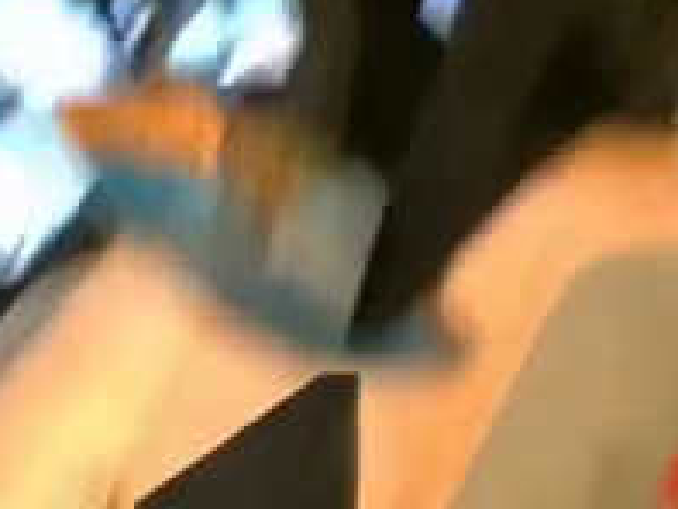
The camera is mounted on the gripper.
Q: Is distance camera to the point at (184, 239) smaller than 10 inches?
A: Yes.
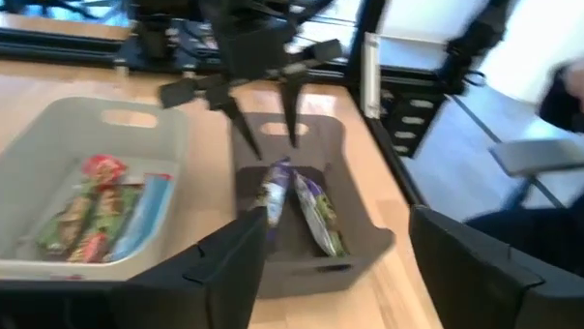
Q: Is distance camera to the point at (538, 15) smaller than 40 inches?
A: No.
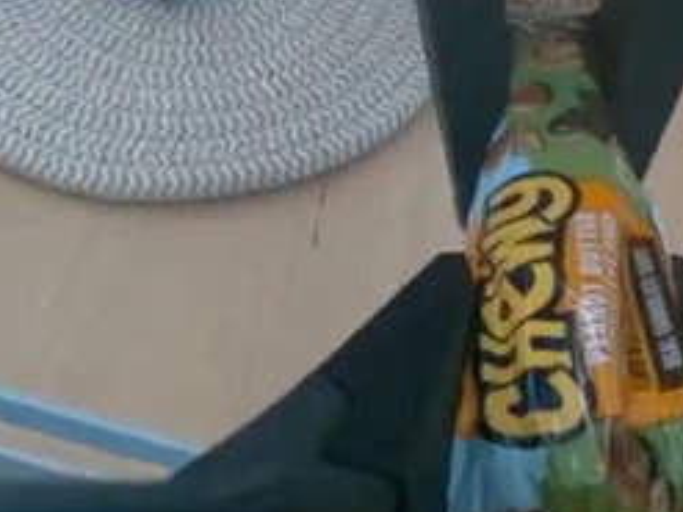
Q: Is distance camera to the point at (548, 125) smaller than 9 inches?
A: Yes.
